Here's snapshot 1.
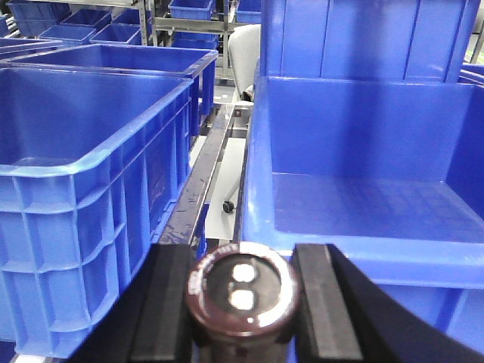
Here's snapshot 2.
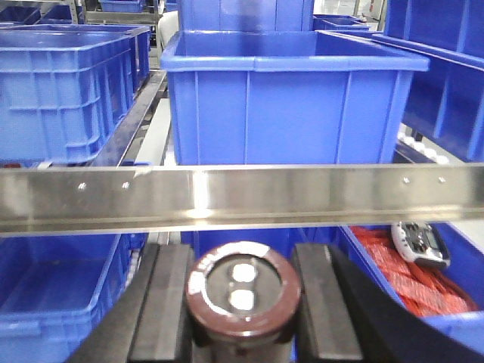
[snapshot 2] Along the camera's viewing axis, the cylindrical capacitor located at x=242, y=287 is 9.0 centimetres out.
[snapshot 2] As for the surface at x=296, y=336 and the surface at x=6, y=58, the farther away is the surface at x=6, y=58.
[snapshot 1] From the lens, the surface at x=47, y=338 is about 28.8 centimetres away.
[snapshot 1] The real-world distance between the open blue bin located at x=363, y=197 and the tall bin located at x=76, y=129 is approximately 48.8 centimetres.
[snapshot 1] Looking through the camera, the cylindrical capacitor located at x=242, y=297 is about 8.7 centimetres away.
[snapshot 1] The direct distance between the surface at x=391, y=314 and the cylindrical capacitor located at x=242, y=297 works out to 3.2 centimetres.
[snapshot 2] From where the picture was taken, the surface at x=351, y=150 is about 55.8 centimetres away.
